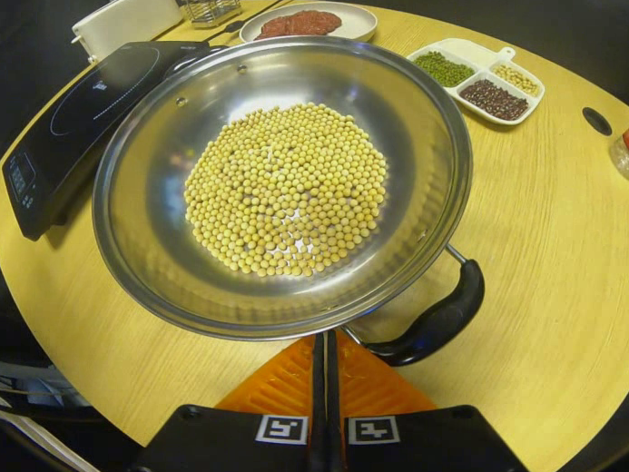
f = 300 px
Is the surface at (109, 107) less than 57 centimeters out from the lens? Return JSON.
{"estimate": true}

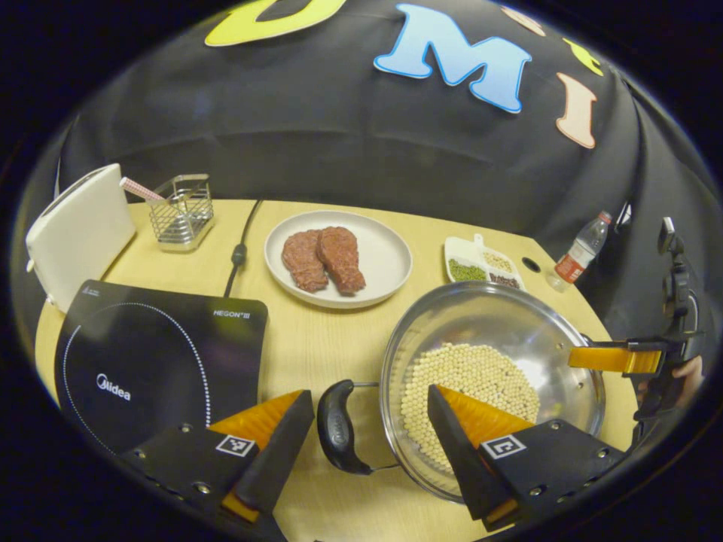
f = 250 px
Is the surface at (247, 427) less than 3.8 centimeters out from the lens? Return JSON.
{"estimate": false}

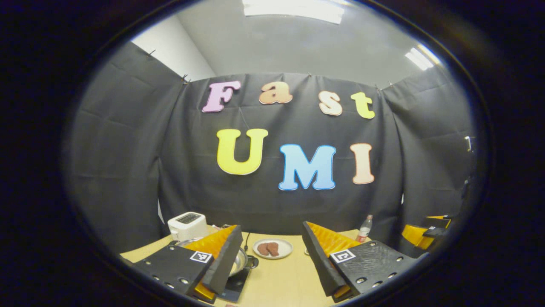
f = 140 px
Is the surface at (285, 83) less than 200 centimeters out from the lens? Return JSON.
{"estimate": true}

